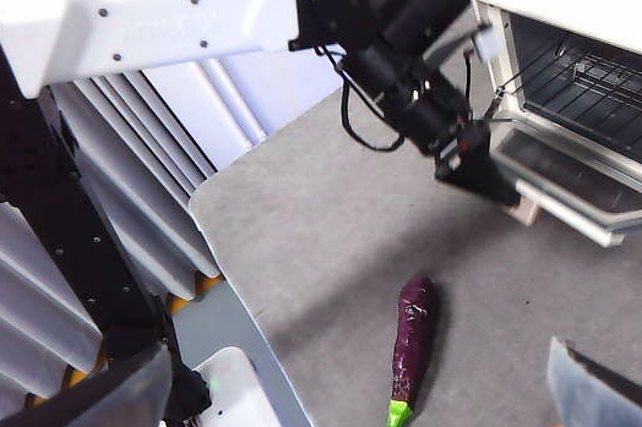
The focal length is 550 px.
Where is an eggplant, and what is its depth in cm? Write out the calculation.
Position in the image: (409, 349)
Opposite edges: (394, 352), (430, 355)
Size in pixels = √((430 - 394)² + (355 - 352)²) = 36 px
Actual size ≈ 3.8 cm
Distance = focal length · actual size / size in pixels = 550 · 3.8 / 36 = 58.1 cm
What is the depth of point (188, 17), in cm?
35.9
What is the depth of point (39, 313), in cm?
163.1
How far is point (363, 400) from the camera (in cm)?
57.4
